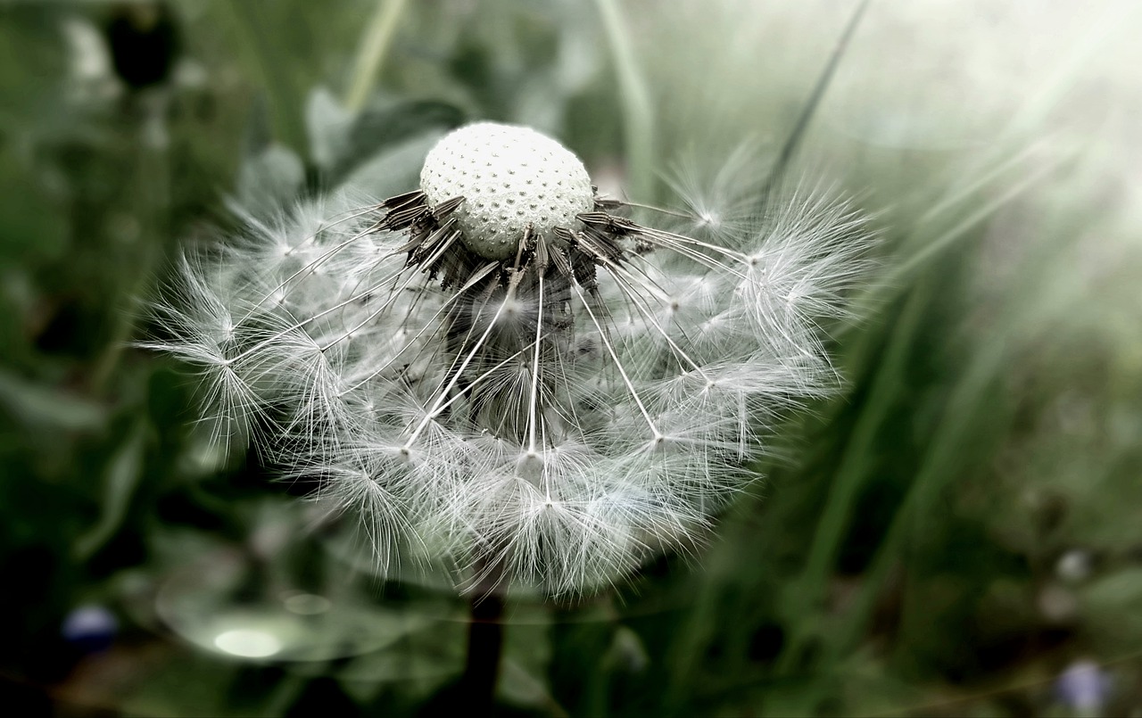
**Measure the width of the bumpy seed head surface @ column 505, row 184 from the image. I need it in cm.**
1.1 centimeters.

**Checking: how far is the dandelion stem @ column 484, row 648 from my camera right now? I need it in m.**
0.071 meters.

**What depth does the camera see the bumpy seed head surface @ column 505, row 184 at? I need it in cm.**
5.9 centimeters.

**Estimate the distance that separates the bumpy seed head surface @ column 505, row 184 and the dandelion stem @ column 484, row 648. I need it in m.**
0.034 meters.

